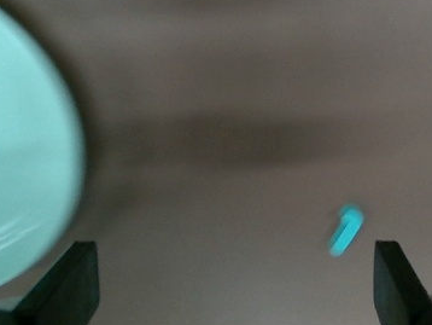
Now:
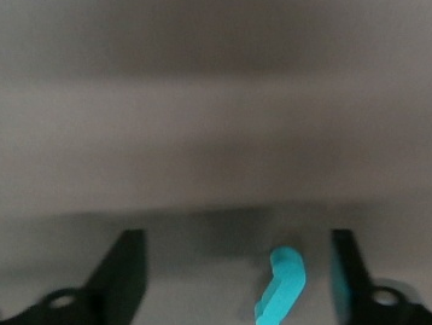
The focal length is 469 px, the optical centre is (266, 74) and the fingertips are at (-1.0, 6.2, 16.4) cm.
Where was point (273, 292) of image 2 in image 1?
[341, 231]
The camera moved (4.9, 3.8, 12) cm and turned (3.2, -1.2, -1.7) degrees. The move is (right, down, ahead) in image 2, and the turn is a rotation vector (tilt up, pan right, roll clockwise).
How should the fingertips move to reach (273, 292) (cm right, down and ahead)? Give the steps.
Match in image 1: (341, 231)
Lens distortion: small
With the camera's turn undone = (341, 231) rotated by (-3.2, 1.2, 1.7) degrees = (348, 264)
Shift in x = 348 − 273 = 75 px
Pixels from centre = 348 − 266 = 82 px
Depth = (focal length × move right − pixels from centre × move ahead) / shift = (469 × 4.9 − 82 × 12) / 75 = (2298.1 − 984) / 75 = 1314.1 / 75 = 17.5 cm
Right of the camera = (x − centre x) × depth / focal length = (273 − 266) × 17.5 / 469 = 0.3 cm
Down from the camera = (y − centre y) × depth / focal length = (292 − 74) × 17.5 / 469 = 8.1 cm
Offset = (right, down, depth) − fingertips = (0.3, 8.1, 17.5) − (-1.0, 6.2, 16.4) = (1.3, 1.9, 1.1) cm
Would the fingertips close on that exact spot? no
